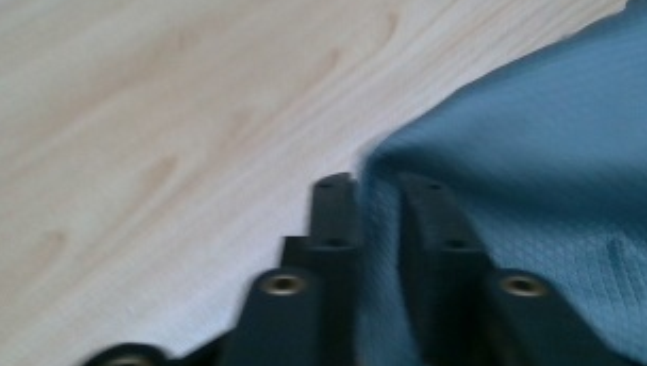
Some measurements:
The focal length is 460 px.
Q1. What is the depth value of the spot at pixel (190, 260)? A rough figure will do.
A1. 6 inches

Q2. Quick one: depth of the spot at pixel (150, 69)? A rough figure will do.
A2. 8 inches

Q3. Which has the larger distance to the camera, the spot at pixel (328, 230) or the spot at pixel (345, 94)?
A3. the spot at pixel (345, 94)

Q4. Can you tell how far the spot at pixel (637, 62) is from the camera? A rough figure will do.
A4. 7 inches

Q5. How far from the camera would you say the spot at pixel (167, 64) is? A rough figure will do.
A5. 8 inches

